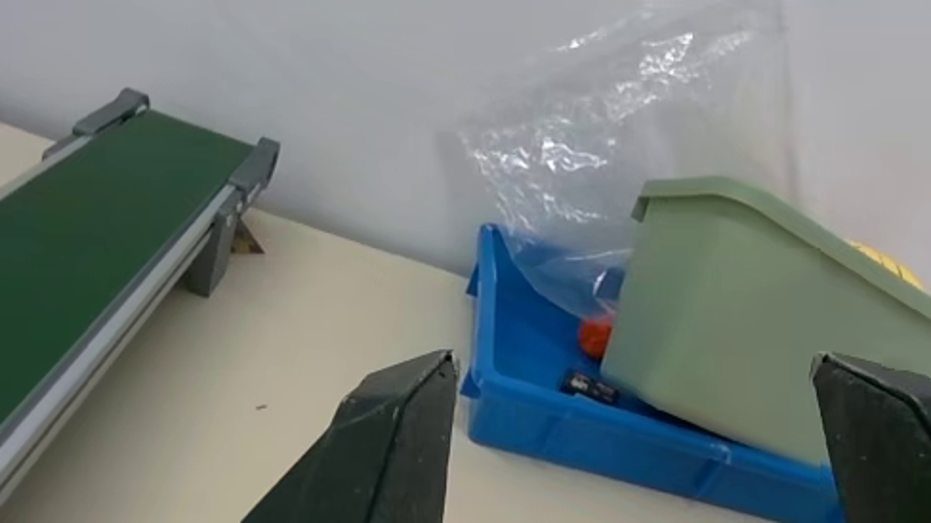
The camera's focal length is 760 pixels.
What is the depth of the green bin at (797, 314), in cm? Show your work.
Real size: about 15.2 cm
Endpoints: (736, 438), (837, 237)
Size in pixels = sqrt((837 - 736)^2 + (438 - 237)^2) = 225 px
Distance = focal length * real size / size in pixels = 760 * 15.2 / 225 = 51.3 cm
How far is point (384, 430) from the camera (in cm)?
7.4
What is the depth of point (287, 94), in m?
0.60
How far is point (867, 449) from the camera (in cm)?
8.8
